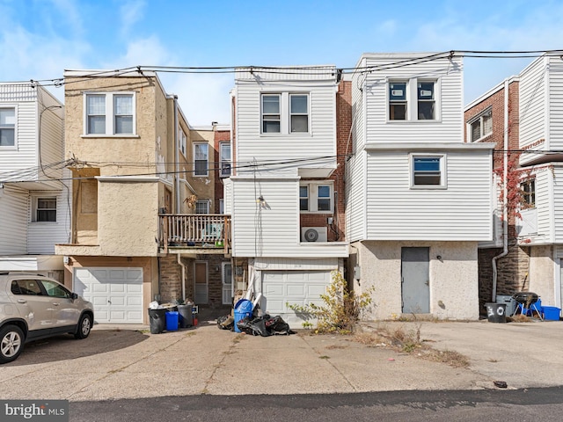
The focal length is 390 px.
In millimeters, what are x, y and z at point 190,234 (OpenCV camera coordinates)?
(-3170, 812, 13625)

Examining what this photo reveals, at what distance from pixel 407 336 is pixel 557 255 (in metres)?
8.02

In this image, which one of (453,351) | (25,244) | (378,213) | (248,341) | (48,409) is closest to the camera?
(48,409)

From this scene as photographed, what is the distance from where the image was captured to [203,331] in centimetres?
1253

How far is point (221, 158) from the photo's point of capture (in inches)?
827

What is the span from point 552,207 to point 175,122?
14501 mm

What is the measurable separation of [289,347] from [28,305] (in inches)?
241

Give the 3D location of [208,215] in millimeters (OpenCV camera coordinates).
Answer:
(-2528, 169, 13633)

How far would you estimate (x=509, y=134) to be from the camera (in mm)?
15469

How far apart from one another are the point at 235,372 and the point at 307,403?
6.74 feet

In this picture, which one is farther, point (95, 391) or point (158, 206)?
point (158, 206)

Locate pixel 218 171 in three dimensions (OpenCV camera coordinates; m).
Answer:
(-3.36, -2.09, 20.89)

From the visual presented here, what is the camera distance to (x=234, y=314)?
40.6 ft

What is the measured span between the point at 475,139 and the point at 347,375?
49.8 feet

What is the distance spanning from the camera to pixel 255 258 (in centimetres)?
1332

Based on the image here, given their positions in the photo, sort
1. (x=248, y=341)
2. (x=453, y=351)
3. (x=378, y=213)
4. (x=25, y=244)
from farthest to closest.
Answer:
(x=25, y=244) → (x=378, y=213) → (x=248, y=341) → (x=453, y=351)

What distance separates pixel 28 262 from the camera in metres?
13.2

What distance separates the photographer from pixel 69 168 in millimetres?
14078

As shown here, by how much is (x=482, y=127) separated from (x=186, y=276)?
14.8 metres

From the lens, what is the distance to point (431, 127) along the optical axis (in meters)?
13.0

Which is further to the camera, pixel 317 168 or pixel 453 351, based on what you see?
pixel 317 168

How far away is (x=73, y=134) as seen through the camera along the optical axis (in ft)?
46.0

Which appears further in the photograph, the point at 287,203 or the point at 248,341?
the point at 287,203
